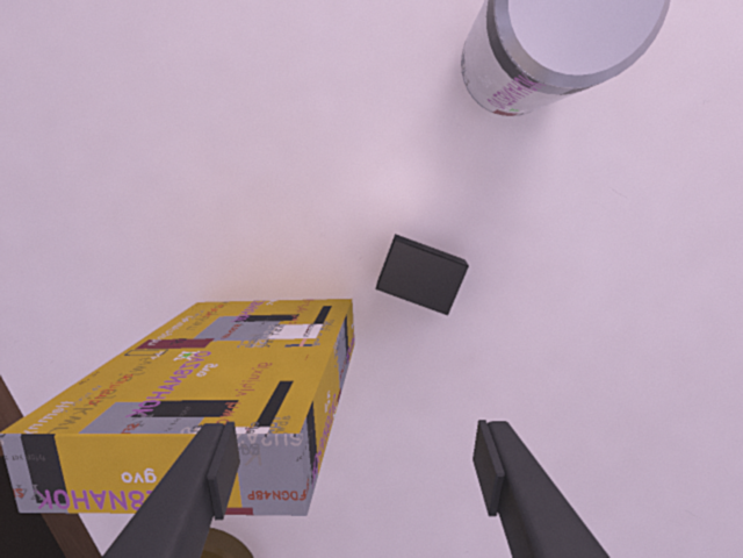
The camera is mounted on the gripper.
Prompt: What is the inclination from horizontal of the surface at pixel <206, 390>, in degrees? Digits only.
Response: 90

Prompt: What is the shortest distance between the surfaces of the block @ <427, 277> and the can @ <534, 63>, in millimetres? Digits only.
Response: 94

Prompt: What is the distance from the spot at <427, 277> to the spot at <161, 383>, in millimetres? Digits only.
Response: 169

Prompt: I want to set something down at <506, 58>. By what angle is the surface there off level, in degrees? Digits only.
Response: 89

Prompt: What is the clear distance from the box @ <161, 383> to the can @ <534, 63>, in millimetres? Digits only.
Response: 155

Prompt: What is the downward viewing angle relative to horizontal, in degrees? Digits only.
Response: 76

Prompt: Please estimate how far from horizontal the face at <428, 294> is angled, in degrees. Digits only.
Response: 0

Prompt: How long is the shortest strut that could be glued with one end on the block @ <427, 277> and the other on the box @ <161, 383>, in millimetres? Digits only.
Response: 22

